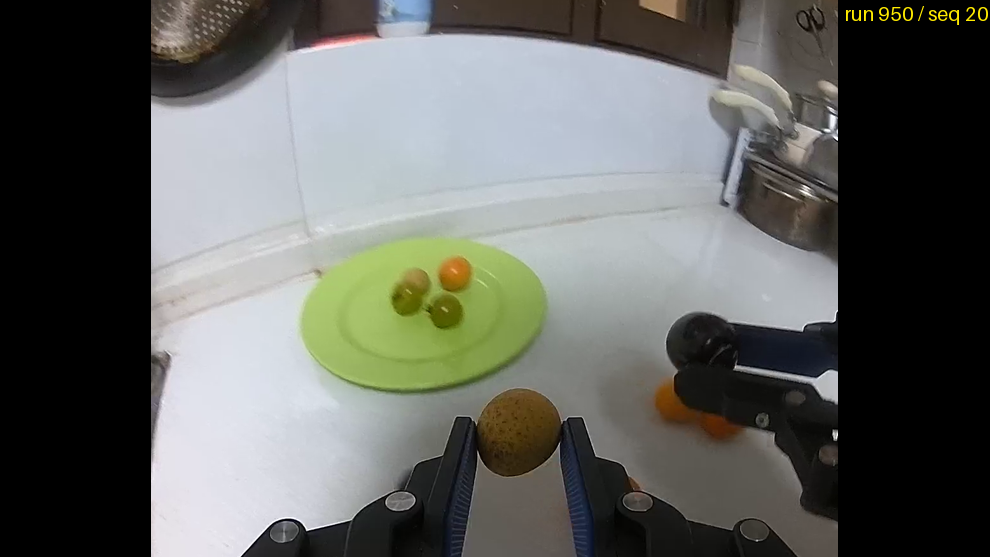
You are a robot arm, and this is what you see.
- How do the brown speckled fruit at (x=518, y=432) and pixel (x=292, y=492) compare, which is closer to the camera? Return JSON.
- {"answer": "brown speckled fruit at (x=518, y=432)"}
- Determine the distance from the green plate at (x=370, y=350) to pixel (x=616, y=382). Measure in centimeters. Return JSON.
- {"answer_cm": 19.7}
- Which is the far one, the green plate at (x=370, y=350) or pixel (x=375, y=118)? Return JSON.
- {"answer": "pixel (x=375, y=118)"}
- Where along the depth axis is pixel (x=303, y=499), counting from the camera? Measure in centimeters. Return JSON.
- {"answer_cm": 19.2}
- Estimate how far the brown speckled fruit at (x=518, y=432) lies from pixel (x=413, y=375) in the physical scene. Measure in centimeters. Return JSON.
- {"answer_cm": 17.4}
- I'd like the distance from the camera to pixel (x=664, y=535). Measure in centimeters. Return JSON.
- {"answer_cm": 5.7}
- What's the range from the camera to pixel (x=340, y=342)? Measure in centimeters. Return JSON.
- {"answer_cm": 29.8}
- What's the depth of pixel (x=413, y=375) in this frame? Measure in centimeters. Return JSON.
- {"answer_cm": 26.8}
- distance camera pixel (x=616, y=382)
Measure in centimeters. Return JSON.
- {"answer_cm": 28.4}
